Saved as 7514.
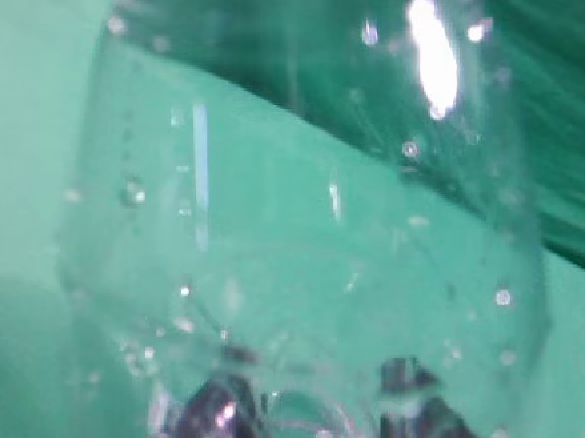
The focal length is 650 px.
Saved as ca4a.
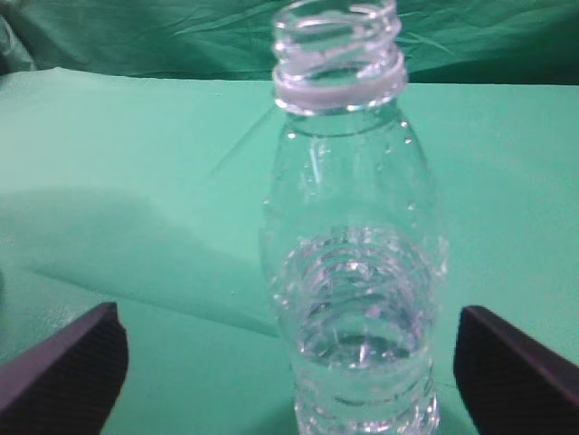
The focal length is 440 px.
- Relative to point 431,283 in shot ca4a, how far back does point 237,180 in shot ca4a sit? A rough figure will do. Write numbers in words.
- fourteen centimetres
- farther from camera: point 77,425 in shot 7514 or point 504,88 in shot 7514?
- point 504,88 in shot 7514
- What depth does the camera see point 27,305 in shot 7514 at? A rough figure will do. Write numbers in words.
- thirty-nine centimetres
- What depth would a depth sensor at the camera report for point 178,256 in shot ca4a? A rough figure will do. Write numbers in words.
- thirty-three centimetres
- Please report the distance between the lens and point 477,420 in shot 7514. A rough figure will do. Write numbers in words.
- thirty-seven centimetres
